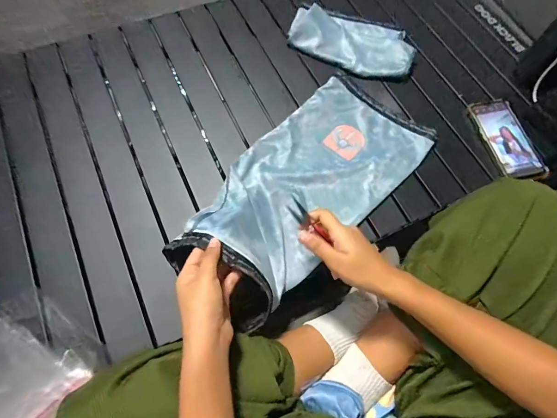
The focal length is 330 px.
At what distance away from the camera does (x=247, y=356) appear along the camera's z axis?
378mm

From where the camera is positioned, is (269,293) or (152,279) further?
(152,279)

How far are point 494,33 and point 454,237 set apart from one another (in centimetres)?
55.4

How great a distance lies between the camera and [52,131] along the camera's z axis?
21.78 inches

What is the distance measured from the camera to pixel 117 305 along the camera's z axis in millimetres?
452

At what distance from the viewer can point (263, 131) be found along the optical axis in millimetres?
575

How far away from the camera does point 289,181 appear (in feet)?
1.707

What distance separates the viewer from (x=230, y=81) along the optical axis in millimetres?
612

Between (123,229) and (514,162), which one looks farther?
(514,162)

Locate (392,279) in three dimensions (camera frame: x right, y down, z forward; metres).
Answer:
(0.130, 0.081, 0.371)

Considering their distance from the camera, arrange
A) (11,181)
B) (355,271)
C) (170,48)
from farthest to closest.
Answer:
(170,48), (11,181), (355,271)

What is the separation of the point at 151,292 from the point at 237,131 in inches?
11.60

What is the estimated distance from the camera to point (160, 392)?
1.079 ft

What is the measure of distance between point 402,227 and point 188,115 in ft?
1.342

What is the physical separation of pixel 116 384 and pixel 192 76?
50.8cm

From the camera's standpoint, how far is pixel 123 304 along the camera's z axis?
1.483 ft

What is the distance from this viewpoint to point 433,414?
40.1cm

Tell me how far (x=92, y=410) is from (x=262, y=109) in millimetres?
483

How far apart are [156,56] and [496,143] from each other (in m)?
0.637

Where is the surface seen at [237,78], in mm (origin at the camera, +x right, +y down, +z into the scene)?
(-76, -242, 613)

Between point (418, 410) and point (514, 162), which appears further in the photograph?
point (514, 162)

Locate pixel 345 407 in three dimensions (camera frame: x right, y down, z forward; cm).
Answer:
(8.3, 24.7, 40.6)

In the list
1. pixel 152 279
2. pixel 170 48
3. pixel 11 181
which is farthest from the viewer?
pixel 170 48
